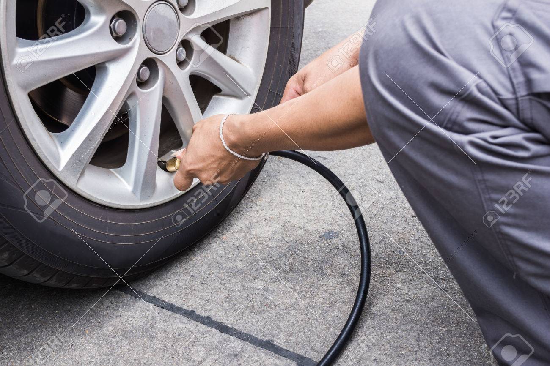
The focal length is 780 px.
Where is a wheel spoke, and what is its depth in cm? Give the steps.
Location: (143, 140)
Edges: (138, 198), (161, 75)
Span in the image = √((161 - 138)² + (198 - 75)²) = 125 px
Actual span ≈ 16.3 cm
Distance = focal length × actual span / span in the image = 780 × 16.3 / 125 = 101.7 cm
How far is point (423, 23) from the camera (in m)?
0.726
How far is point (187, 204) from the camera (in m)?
1.066
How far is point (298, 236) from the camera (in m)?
1.151
